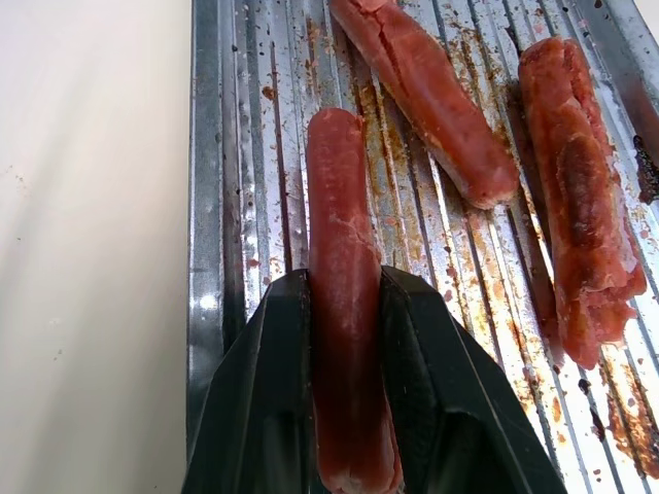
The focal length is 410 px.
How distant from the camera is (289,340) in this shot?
0.221ft

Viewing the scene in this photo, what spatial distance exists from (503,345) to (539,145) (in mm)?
55

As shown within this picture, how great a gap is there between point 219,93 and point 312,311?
2.74 inches

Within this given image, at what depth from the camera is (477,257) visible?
10.8 cm

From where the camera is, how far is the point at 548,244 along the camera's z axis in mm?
110

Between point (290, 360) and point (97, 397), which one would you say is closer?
point (290, 360)

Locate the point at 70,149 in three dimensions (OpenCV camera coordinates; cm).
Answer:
(-7.5, -2.9, 12.0)

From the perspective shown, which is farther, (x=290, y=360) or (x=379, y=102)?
(x=379, y=102)

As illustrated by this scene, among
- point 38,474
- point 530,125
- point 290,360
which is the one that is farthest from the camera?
point 530,125

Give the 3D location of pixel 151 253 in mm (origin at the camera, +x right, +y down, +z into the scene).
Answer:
(-47, 2, 111)

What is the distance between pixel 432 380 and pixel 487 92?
0.101 metres

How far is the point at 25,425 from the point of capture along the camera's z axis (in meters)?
0.097

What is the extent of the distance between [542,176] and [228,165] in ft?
0.276

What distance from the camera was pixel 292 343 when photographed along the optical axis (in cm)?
6.7

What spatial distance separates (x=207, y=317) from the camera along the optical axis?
0.092 meters

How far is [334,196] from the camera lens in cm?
9.3

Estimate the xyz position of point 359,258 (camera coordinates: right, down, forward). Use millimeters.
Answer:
(8, 3, 87)

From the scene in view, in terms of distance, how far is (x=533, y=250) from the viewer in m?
0.109

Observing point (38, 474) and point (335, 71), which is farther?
point (335, 71)

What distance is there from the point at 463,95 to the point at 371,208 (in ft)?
0.129

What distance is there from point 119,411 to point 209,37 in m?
0.107

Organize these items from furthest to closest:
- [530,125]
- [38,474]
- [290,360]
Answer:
[530,125] > [38,474] > [290,360]

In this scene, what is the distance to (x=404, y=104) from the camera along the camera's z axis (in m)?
0.114
